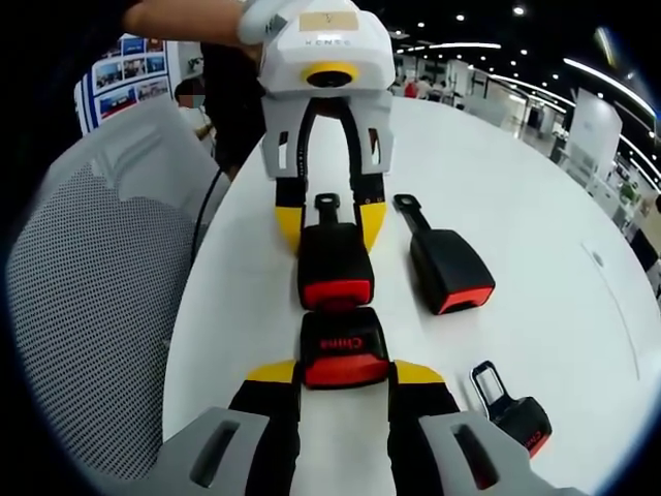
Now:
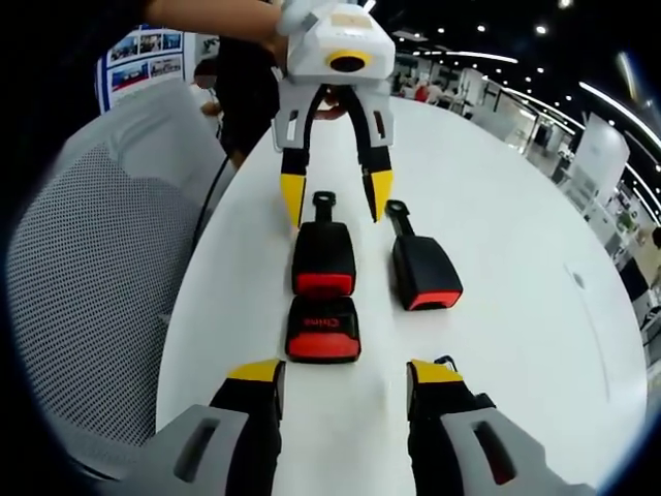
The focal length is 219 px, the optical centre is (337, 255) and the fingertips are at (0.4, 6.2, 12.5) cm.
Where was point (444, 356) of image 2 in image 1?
[484, 362]
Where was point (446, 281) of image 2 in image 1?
[476, 277]
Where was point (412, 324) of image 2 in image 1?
[443, 329]
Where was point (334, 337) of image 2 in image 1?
[358, 359]
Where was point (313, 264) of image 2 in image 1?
[322, 272]
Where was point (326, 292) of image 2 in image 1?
[341, 303]
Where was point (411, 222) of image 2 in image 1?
[423, 217]
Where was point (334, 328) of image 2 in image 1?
[357, 349]
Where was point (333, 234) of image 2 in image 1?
[341, 236]
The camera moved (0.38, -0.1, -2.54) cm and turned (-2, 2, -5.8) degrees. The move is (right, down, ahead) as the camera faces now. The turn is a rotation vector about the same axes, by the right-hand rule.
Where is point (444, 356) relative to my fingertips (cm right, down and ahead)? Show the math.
Same point in image 1: (484, 362)
Lens distortion: too large to triangulate
Depth ~ 14.3 cm
Right of the camera ~ 8.3 cm
Down from the camera ~ 7.9 cm
Offset = (right, down, depth) - fingertips = (8.3, 7.9, 14.3) - (0.4, 6.2, 12.5) = (7.9, 1.7, 1.8) cm
Between the fingers? no
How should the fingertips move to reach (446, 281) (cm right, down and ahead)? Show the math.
Same point in image 1: (476, 277)
Lens distortion: too large to triangulate
Depth ~ 16.5 cm
Right of the camera ~ 9.0 cm
Down from the camera ~ 2.2 cm
Offset = (right, down, depth) - fingertips = (9.0, 2.2, 16.5) - (0.4, 6.2, 12.5) = (8.6, -4.0, 4.0) cm
Between the fingers? no
